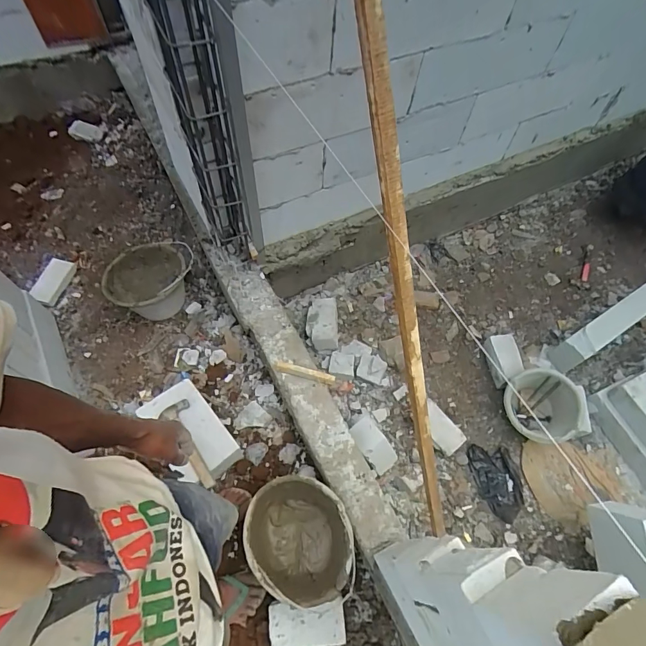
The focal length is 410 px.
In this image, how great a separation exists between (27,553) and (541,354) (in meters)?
1.871

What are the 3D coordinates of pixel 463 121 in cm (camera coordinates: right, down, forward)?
(51.5, -73.8, 149.1)

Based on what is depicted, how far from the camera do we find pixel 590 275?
1.997 m

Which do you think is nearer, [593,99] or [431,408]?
[431,408]

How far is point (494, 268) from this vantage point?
1.999 metres

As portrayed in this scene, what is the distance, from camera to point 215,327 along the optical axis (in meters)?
1.677

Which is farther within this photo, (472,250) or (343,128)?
(472,250)

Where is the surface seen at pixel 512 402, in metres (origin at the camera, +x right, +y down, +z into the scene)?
(0.735, 0.311, 1.585)

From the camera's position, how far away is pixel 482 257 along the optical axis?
2.042 metres

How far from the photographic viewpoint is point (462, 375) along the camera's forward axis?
1695 millimetres

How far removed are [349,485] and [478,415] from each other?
2.260 feet

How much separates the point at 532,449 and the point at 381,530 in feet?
2.475

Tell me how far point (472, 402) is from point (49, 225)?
211.6cm

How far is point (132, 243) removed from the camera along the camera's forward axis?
1.965 metres

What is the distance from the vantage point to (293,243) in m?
1.618

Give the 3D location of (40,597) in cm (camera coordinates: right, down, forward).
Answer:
(-16.4, 15.9, 23.7)

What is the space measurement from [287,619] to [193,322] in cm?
109.6

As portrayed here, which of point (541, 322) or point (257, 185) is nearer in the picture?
point (257, 185)

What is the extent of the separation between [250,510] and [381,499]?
384 millimetres

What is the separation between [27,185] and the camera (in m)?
2.246

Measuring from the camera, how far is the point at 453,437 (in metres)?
1.516

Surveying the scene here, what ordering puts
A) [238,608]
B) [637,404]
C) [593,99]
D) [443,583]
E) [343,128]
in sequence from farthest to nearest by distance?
[593,99]
[637,404]
[343,128]
[238,608]
[443,583]

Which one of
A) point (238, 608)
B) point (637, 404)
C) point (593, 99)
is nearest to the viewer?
point (238, 608)
